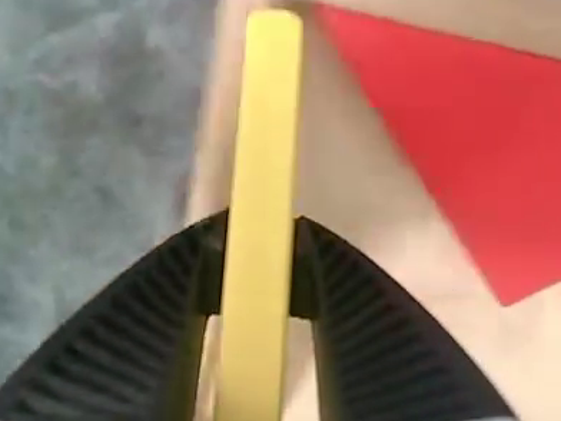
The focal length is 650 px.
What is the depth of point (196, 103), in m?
0.128
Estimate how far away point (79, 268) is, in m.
0.144
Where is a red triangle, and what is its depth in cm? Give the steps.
Pixel: (554, 162)
Edge pixels: (490, 283), (543, 57)
Span in pixels = sqrt((543 - 490)**2 + (283 - 57)**2) = 232 px
Real span ~ 4.4 cm
Distance = focal length * real span / span in pixels = 650 * 4.4 / 232 = 12.3 cm
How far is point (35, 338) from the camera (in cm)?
15.2
